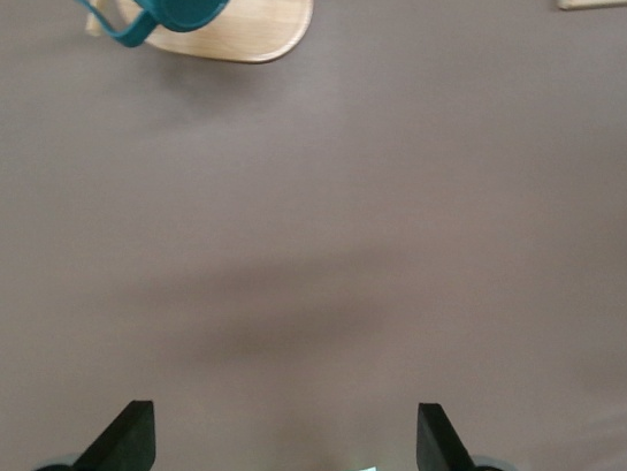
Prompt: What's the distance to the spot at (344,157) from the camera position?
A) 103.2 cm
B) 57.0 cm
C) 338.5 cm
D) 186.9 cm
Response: B)

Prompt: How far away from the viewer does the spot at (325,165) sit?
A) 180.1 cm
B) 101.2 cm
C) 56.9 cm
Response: C)

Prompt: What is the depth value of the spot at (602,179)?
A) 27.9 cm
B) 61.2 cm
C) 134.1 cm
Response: B)

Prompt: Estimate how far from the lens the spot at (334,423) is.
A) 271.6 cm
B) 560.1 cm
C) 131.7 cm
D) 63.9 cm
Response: D)

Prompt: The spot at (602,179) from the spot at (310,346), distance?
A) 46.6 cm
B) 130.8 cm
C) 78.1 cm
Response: A)

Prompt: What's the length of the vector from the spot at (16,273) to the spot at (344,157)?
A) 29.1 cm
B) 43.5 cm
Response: B)

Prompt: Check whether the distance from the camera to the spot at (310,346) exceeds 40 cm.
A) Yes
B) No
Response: A)

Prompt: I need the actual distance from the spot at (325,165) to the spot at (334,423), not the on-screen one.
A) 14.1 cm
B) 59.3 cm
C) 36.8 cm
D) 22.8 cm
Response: C)

